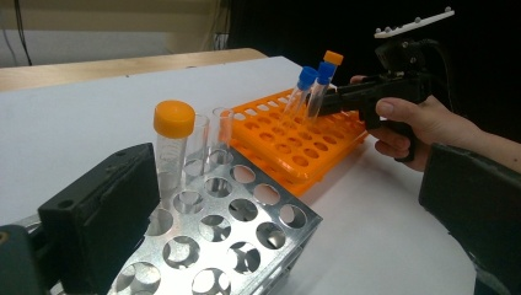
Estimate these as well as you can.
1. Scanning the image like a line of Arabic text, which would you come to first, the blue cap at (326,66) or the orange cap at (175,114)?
the blue cap
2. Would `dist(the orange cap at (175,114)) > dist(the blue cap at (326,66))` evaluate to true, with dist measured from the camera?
no
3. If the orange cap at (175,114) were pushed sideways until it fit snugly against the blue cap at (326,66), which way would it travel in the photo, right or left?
right
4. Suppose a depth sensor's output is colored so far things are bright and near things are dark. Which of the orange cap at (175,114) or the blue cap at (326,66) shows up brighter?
the blue cap
